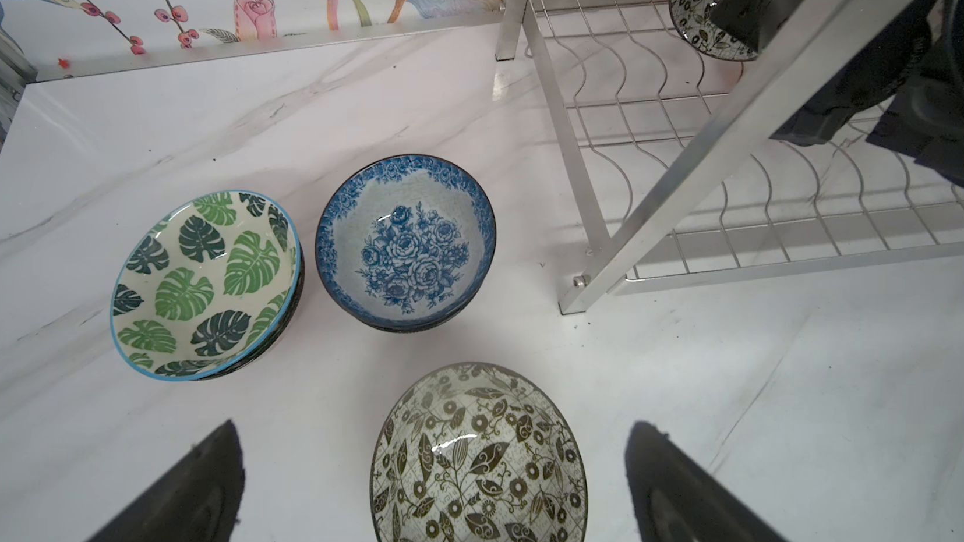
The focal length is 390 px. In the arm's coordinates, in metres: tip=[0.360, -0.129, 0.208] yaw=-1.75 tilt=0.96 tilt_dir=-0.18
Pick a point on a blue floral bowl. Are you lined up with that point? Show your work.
Blue floral bowl: pixel (407, 222)
Where the gripper would land if it went straight down: (435, 447)
Offset right in the image ≈ -0.022 m
Offset up in the image ≈ 0.143 m
Image right, in the arm's axes = (cos(yaw), sin(yaw)) = (cos(-1.75), sin(-1.75)) = (-0.178, -0.984)
Image up, in the arm's axes = (-sin(yaw), cos(yaw)) = (0.984, -0.178)
Move = offset right × image right + offset up × image up = -0.022 × (-0.178, -0.984) + 0.143 × (0.984, -0.178) = (0.145, -0.004) m
New position = tip + move = (0.360, -0.129) + (0.145, -0.004) = (0.505, -0.133) m
Length of the move = √(0.145² + (-0.004)²) = 0.145 m
Lined up (within 0.02 m)? 0.145 ≥ 0.02, so no
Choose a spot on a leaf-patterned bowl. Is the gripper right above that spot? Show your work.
Leaf-patterned bowl: pixel (205, 297)
Where the gripper would land if it went straight down: (435, 447)
Offset right in the image ≈ -0.169 m
Offset up in the image ≈ 0.090 m
Image right, in the arm's axes = (cos(yaw), sin(yaw)) = (cos(-1.75), sin(-1.75)) = (-0.178, -0.984)
Image up, in the arm's axes = (-sin(yaw), cos(yaw)) = (0.984, -0.178)
Move = offset right × image right + offset up × image up = -0.169 × (-0.178, -0.984) + 0.090 × (0.984, -0.178) = (0.119, 0.150) m
New position = tip + move = (0.360, -0.129) + (0.119, 0.150) = (0.479, 0.021) m
Length of the move = √(0.119² + 0.150²) = 0.191 m
Lined up (within 0.02 m)? 0.191 ≥ 0.02, so no
